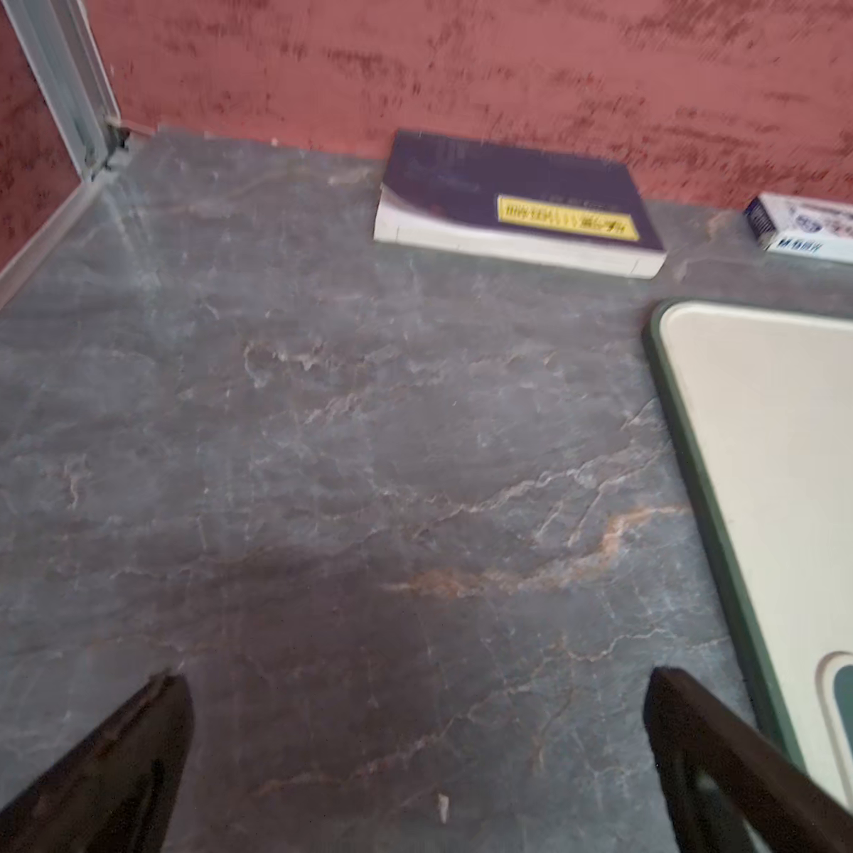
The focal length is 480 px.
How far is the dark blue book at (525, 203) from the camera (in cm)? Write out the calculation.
True size ≈ 18.2 cm
Edge pixels: (382, 183), (650, 222)
Size in the image = √((650 − 382)² + (222 − 183)²) = 271 px
Depth = focal length × true size / size in the image = 480 × 18.2 / 271 = 32.2 cm
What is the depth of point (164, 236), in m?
0.292
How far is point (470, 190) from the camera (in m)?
0.327
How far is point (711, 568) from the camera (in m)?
0.201
